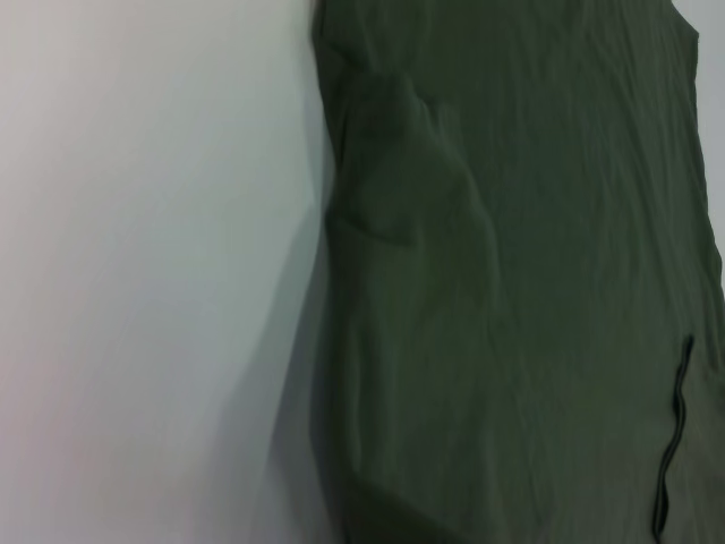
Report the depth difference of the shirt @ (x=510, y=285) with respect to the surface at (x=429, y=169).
Roughly 6.0 centimeters
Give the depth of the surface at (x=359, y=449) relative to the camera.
Roughly 21.3 centimeters
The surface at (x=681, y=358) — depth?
Roughly 49.1 centimeters
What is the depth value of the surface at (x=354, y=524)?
Roughly 20.6 centimeters
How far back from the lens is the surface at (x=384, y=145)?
Roughly 23.9 centimeters
